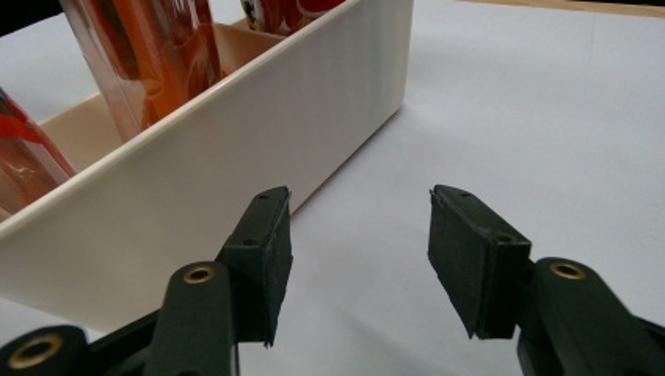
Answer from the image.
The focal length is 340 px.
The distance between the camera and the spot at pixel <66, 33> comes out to 46.0 cm.
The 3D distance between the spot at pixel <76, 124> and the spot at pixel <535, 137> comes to 27.5 cm.
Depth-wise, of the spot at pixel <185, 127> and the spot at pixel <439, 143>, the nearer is the spot at pixel <185, 127>.
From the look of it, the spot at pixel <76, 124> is 20.0 cm from the camera.
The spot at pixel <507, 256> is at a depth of 6.9 cm.
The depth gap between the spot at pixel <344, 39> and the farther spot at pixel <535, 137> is 5.6 cm.
